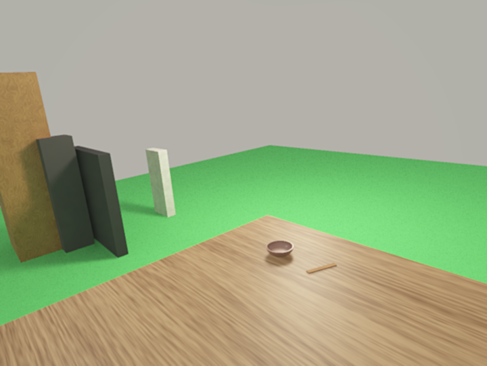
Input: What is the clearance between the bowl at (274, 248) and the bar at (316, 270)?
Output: 0.088 metres
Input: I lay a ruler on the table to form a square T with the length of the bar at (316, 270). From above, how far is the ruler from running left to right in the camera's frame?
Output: 71 degrees
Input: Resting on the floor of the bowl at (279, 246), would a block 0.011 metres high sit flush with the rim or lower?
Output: yes
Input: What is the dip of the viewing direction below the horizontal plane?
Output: 15 degrees
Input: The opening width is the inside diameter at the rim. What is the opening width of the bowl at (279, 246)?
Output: 0.077 metres
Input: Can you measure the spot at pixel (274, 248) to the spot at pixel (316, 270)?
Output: 0.170 metres
